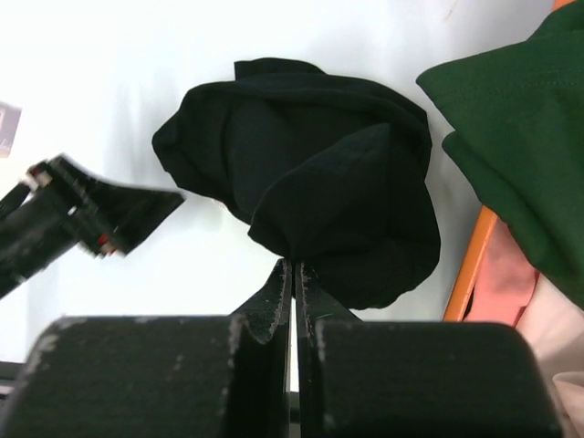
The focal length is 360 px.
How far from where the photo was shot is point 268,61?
41.0 cm

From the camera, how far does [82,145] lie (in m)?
0.541

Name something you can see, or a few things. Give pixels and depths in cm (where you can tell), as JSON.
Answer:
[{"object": "black t-shirt", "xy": [319, 164]}, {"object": "dark green t-shirt", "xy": [520, 137], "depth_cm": 19.1}]

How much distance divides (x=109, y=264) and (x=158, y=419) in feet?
1.813

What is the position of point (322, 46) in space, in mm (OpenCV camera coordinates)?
(34, -198, 404)

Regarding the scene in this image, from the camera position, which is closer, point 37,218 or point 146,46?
point 37,218

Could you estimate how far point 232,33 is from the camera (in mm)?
447

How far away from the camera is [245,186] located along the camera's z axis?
1.246 feet

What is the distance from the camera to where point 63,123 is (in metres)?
0.557

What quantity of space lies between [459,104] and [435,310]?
233mm

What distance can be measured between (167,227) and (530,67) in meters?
0.432

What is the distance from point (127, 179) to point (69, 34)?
26.7cm

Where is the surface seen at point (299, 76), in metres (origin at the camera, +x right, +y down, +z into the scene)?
(0.007, -0.152, 0.378)

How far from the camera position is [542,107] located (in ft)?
0.606

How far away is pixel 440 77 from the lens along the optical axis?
20.3cm

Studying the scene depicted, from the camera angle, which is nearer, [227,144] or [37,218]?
[37,218]

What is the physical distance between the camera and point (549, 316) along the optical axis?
0.737 ft

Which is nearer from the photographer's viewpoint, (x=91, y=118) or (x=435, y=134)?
(x=435, y=134)
